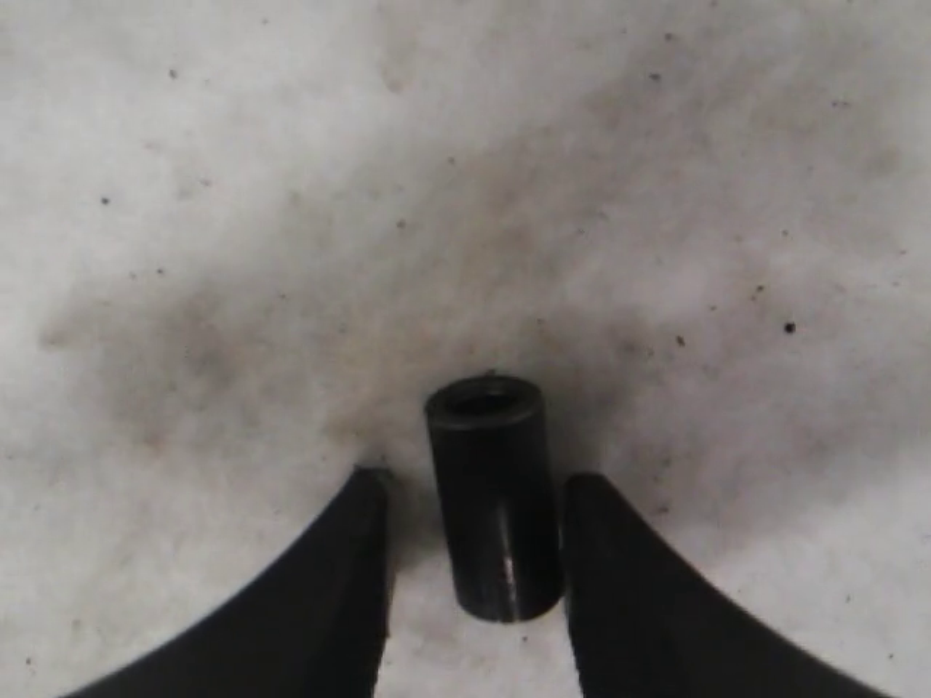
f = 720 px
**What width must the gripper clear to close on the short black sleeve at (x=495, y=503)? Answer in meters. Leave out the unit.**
0.017

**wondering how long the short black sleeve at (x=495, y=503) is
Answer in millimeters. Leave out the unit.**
37

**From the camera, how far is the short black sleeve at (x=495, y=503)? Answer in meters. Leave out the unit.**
0.103

